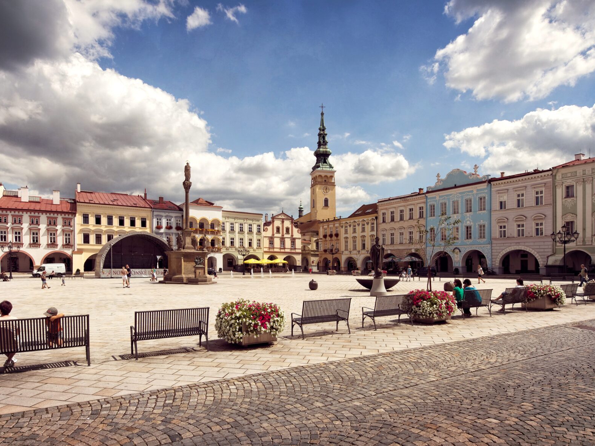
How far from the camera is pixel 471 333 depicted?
11.3m

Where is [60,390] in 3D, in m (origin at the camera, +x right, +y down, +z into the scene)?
(-3.39, 2.40, 6.25)

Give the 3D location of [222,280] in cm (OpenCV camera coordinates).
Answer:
(-636, 486, 3747)

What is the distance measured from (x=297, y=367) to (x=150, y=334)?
9.59 feet

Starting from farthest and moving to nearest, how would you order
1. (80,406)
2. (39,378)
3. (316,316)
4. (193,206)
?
1. (193,206)
2. (316,316)
3. (39,378)
4. (80,406)

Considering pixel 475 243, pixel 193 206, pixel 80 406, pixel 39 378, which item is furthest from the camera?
pixel 193 206

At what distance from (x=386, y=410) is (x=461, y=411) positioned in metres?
0.89

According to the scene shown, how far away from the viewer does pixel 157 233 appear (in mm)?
58768

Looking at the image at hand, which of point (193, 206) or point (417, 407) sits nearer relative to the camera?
point (417, 407)

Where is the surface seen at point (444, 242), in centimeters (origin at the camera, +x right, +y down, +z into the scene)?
(1645, 217, 5137)

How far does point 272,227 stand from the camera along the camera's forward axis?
220ft

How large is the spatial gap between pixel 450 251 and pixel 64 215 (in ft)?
148

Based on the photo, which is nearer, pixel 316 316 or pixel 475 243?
pixel 316 316

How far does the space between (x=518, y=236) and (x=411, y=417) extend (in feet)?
146

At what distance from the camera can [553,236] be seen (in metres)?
39.1

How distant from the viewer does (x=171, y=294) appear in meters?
21.9

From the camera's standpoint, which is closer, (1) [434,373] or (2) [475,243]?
(1) [434,373]

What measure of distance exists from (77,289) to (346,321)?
21.1 m

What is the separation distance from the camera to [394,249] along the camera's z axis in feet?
187

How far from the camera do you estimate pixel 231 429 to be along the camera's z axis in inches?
193

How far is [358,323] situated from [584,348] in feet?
17.5

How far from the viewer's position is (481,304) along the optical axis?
14.2 m

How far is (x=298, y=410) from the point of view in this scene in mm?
5533
